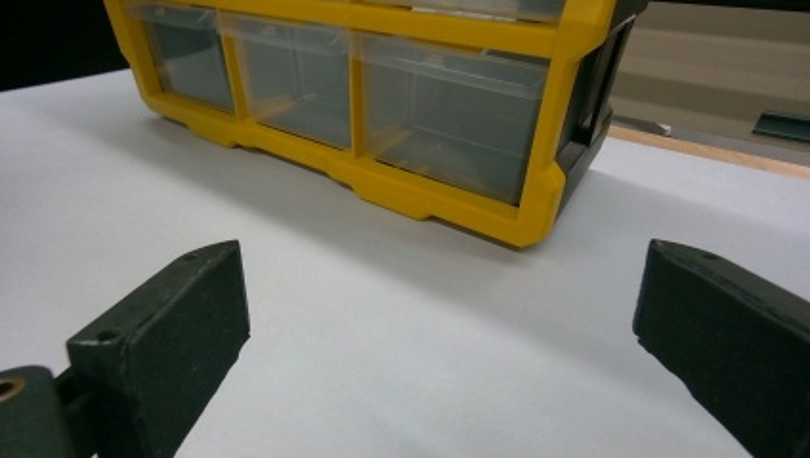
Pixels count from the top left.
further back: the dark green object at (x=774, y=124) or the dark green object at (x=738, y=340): the dark green object at (x=774, y=124)
